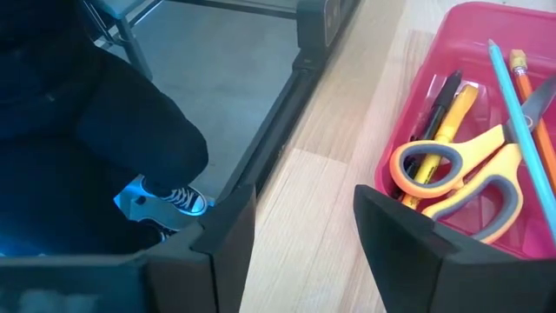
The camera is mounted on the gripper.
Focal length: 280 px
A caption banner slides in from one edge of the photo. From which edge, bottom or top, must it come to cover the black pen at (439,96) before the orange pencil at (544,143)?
top
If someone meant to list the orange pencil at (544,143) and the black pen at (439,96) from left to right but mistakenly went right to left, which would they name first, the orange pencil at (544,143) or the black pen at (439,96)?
the orange pencil
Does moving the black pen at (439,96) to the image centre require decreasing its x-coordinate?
yes
